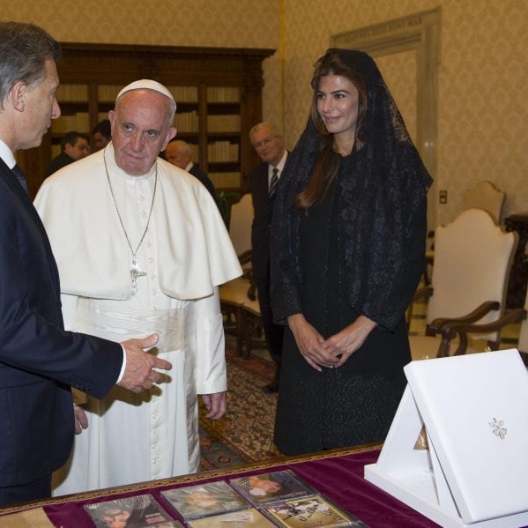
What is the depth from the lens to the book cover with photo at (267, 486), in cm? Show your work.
Opposite edges: (229, 481), (316, 493)
Actual size across the view ≈ 18.7 cm
Apparent size = √((316 − 229)² + (493 − 481)²) = 88 px
Focal length ≈ 780 px
Depth = focal length × actual size / apparent size = 780 × 18.7 / 88 = 165.8 cm
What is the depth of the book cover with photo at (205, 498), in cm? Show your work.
Opposite edges: (161, 492), (250, 506)
Actual size across the view ≈ 18.6 cm
Apparent size = √((250 − 161)² + (506 − 492)²) = 90 px
Depth = focal length × actual size / apparent size = 780 × 18.6 / 90 = 161.2 cm
